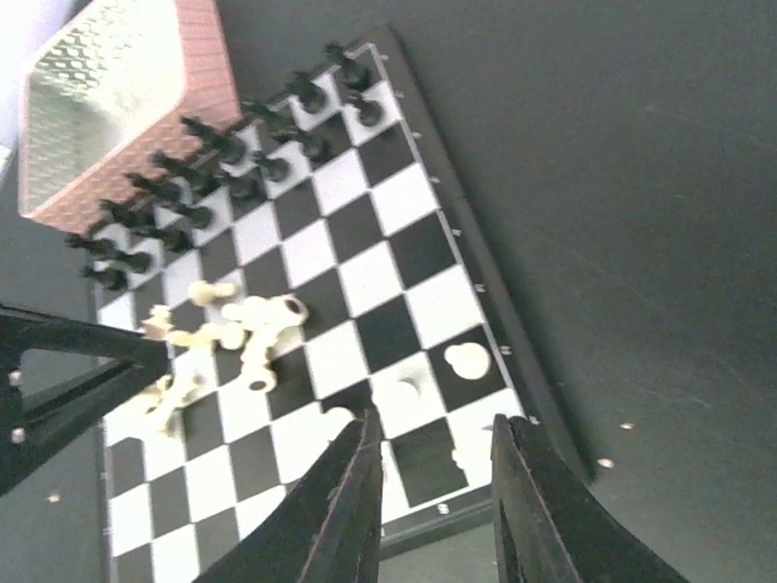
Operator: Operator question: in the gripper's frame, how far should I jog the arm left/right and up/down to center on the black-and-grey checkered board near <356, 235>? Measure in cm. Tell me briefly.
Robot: Move the gripper 4 cm left and 4 cm down.
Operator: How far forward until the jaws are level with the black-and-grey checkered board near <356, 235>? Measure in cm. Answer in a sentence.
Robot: Along the gripper's pointing direction, the black-and-grey checkered board near <356, 235> lies ahead of the fingertips by 19 cm.
